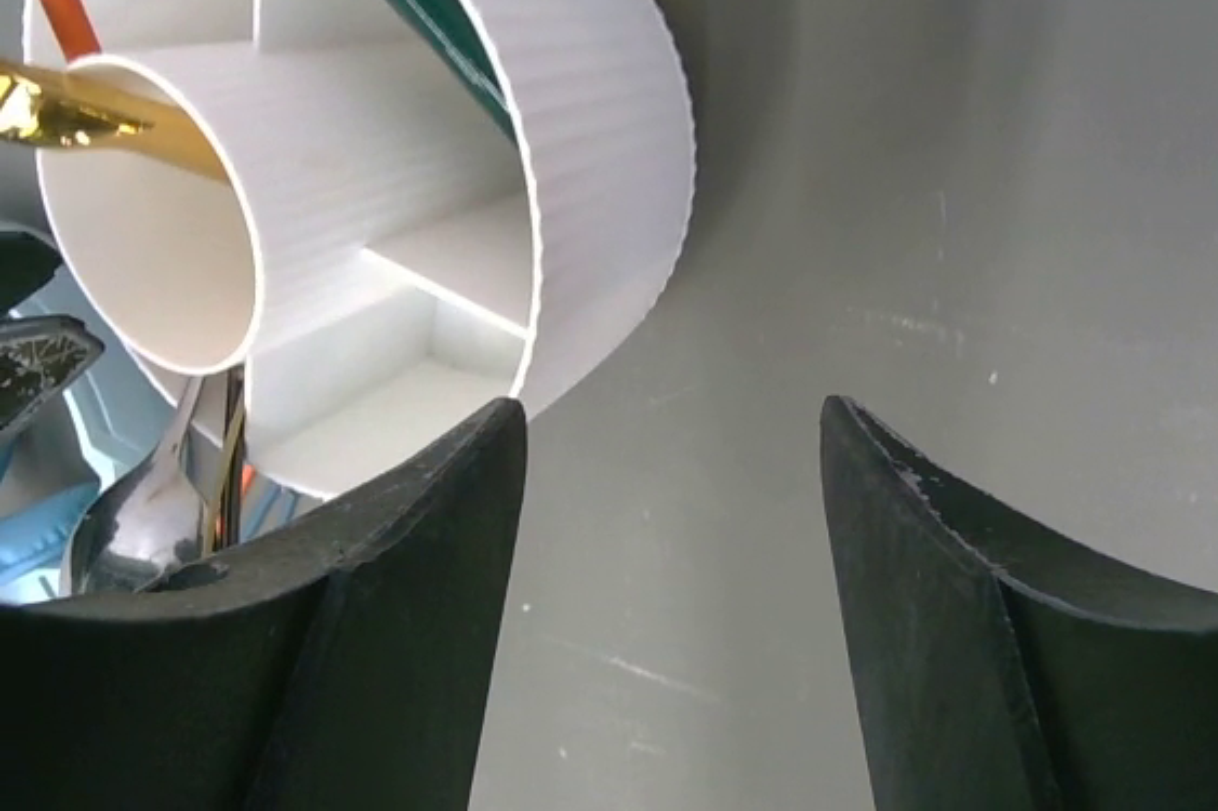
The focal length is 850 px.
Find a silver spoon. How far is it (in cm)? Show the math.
Position in the image: (146, 528)
Endpoints: (124, 478), (209, 544)
Apparent span = √((209 - 124)² + (544 - 478)²) = 108 px
True span ≈ 2.8 cm
Depth = focal length × true span / apparent span = 850 × 2.8 / 108 = 22.0 cm
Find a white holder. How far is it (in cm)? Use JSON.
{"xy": [401, 269], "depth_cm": 17.1}
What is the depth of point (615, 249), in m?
0.180
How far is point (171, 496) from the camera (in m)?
0.207
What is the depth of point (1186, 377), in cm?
20.3
